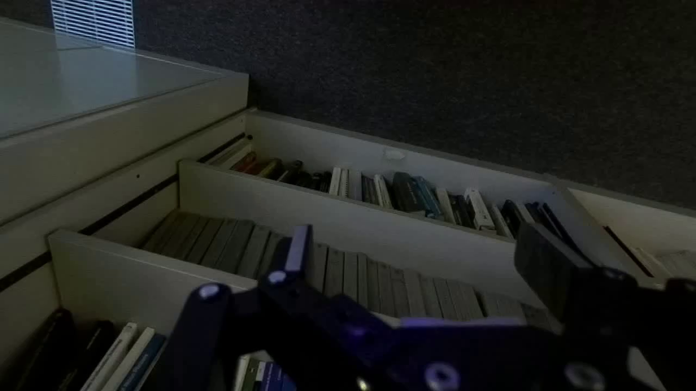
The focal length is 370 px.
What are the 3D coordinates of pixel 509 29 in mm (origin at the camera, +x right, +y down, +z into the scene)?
(474, -471, 1055)

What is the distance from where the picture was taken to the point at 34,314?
1.825 ft

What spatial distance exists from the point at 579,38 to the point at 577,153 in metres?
0.336

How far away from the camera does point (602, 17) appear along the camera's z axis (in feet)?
3.289

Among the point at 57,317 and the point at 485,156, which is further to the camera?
the point at 485,156

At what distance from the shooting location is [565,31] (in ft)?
3.381

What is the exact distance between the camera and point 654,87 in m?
1.045

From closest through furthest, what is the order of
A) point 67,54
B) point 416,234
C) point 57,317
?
point 57,317, point 416,234, point 67,54

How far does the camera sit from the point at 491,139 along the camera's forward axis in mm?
1184

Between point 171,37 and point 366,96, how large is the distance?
684 millimetres

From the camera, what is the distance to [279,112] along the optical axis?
1.276 metres

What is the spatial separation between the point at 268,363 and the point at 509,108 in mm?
993

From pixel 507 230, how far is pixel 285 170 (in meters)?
0.685

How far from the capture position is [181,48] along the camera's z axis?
125.1 centimetres

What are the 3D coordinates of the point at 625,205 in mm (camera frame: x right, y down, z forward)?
(840, 32, 1105)

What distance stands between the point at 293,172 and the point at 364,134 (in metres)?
0.265

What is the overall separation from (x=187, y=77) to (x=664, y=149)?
4.607ft

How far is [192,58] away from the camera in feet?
4.127

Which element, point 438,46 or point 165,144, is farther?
point 438,46

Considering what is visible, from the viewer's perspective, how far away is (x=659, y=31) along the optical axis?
99.1cm

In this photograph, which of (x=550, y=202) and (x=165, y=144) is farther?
(x=550, y=202)

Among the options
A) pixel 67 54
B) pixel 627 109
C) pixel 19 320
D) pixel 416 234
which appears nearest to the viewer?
pixel 19 320

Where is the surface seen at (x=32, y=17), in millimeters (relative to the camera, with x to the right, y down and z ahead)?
(-1073, -615, 1291)
